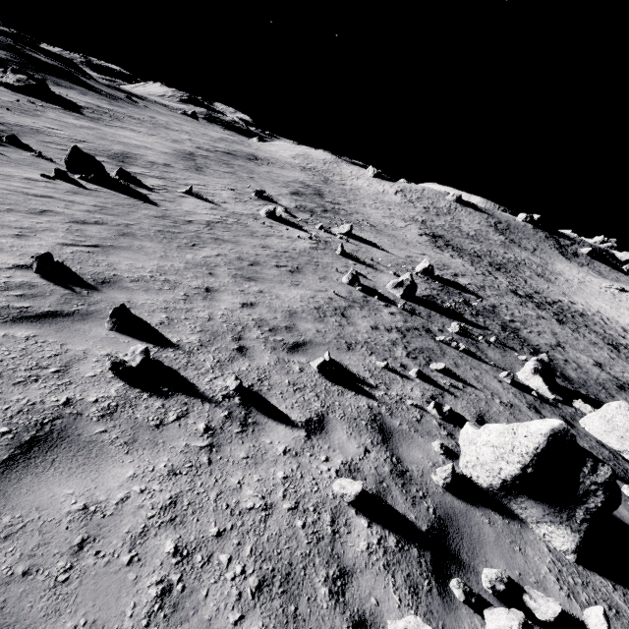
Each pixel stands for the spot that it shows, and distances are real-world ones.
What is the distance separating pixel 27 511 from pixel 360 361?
5.73 meters

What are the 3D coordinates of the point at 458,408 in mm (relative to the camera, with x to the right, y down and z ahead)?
(3072, 2003, 6711)

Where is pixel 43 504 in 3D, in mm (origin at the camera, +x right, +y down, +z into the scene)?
(-2026, 1423, 2354)

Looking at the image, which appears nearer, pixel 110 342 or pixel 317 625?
pixel 317 625

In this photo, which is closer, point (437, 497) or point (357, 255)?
point (437, 497)

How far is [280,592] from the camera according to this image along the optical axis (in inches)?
93.5

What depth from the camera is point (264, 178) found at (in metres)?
42.4

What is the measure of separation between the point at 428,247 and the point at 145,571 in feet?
130

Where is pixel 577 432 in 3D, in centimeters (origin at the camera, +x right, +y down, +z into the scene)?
(685, 309, 820)

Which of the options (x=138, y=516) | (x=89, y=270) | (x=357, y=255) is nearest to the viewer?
(x=138, y=516)

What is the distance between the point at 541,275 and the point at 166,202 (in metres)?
53.1

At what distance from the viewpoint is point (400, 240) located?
3422 centimetres

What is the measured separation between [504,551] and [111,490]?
4.15 m

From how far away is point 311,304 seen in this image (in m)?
9.64

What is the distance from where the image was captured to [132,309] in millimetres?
5605

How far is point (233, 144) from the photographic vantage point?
2899 inches

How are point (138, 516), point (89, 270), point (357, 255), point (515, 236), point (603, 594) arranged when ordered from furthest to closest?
point (515, 236)
point (357, 255)
point (89, 270)
point (603, 594)
point (138, 516)

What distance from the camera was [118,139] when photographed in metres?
32.2

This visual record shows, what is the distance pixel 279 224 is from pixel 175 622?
20.9 metres

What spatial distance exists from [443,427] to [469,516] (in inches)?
76.0

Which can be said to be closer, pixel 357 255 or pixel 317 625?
pixel 317 625

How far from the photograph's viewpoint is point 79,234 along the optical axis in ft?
27.1

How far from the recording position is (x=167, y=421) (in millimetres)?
3518
